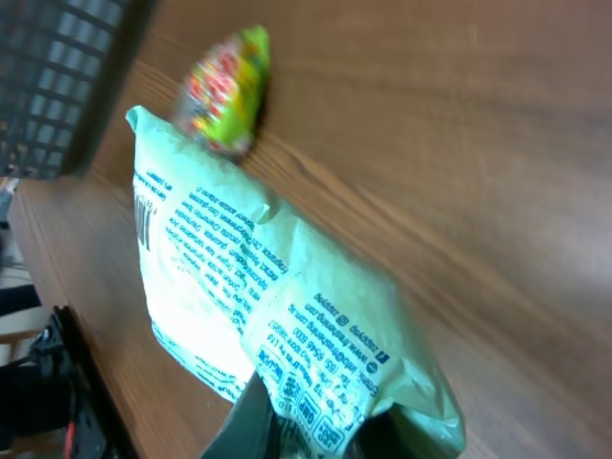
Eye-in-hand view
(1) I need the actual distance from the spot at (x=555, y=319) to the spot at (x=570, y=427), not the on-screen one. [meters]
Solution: 0.054
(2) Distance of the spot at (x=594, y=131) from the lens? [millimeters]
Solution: 219
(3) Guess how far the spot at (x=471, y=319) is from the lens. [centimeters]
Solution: 24.6
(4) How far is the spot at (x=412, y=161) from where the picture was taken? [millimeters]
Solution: 286
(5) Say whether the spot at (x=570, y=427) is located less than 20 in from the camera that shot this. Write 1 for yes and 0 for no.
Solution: 1
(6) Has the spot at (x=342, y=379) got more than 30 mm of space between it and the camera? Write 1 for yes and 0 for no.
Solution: 1
